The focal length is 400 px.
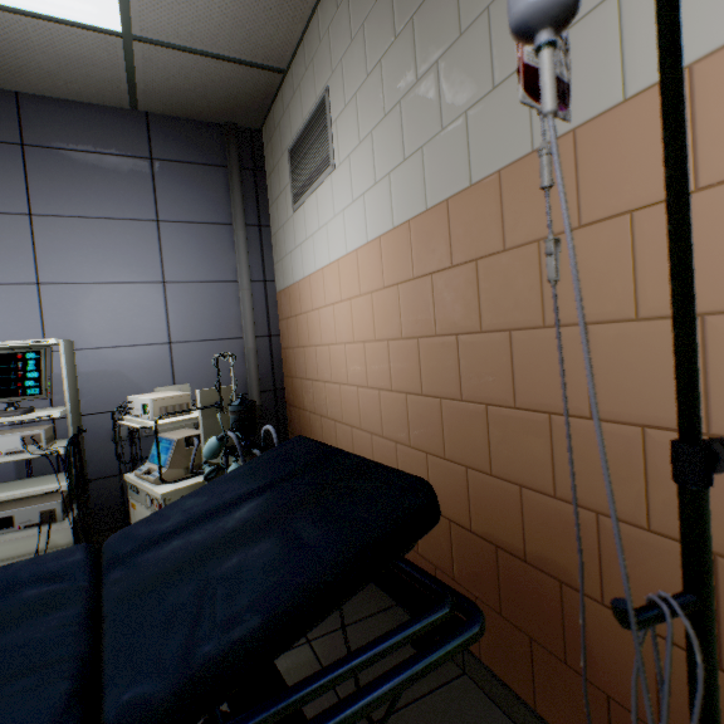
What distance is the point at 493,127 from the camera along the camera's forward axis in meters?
1.26

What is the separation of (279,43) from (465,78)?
183 centimetres

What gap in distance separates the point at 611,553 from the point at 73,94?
405 cm

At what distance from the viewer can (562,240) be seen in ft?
3.60

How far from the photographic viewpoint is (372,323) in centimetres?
207

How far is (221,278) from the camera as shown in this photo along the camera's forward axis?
11.1 feet

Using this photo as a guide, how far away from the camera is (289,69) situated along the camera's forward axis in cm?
279

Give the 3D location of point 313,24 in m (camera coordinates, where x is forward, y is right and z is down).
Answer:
(2.37, -0.29, -2.02)

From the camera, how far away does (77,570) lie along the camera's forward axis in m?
1.02

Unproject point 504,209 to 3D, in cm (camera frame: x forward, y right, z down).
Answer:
(126, 44, -48)

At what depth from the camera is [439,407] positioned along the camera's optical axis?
165cm

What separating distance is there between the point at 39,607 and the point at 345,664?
680 mm

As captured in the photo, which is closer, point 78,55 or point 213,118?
point 78,55

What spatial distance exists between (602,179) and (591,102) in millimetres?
193

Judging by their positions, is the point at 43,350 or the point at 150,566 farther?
the point at 43,350

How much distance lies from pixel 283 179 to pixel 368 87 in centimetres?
141

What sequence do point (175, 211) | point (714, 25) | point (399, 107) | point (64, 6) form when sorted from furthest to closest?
point (175, 211) > point (64, 6) > point (399, 107) > point (714, 25)

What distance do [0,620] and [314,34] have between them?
2.97 meters

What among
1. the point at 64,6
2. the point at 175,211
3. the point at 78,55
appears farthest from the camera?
the point at 175,211

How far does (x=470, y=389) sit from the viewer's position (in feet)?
4.83

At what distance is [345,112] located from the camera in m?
2.12

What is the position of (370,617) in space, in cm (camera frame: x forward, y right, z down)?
(199, 4, 125)

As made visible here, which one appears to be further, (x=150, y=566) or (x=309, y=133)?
(x=309, y=133)
